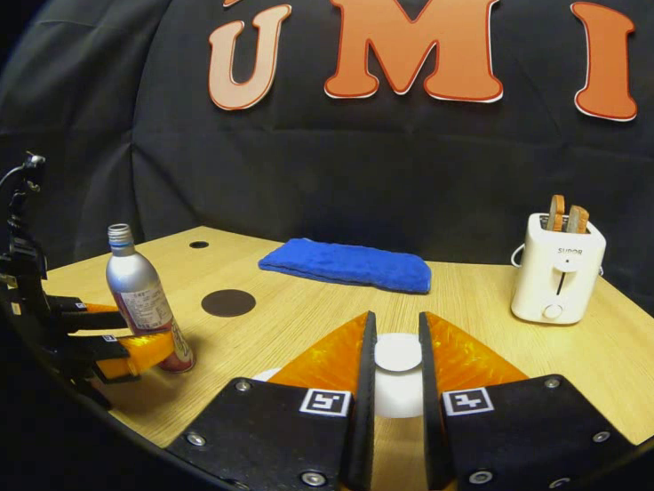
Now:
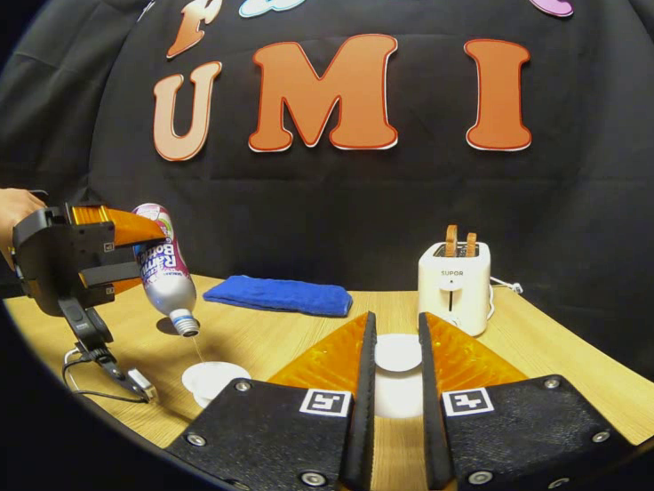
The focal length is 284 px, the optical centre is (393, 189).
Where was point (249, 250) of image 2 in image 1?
[316, 210]
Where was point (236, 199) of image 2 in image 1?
[306, 152]
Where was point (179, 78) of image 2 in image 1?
[239, 24]
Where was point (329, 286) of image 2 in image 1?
[405, 256]
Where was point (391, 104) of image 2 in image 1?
[495, 55]
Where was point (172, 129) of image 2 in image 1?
[231, 76]
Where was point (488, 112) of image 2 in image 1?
[597, 77]
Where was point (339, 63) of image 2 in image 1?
[435, 7]
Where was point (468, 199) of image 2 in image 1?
[570, 168]
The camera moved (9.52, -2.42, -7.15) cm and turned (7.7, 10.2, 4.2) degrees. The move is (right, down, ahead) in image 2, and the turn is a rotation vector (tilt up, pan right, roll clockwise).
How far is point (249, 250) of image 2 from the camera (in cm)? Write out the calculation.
Match in image 1: (316, 210)
Lens distortion: too large to triangulate
Depth ~ 67.2 cm
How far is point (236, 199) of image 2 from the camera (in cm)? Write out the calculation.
Match in image 1: (306, 152)
Lens distortion: too large to triangulate
Depth ~ 65.7 cm
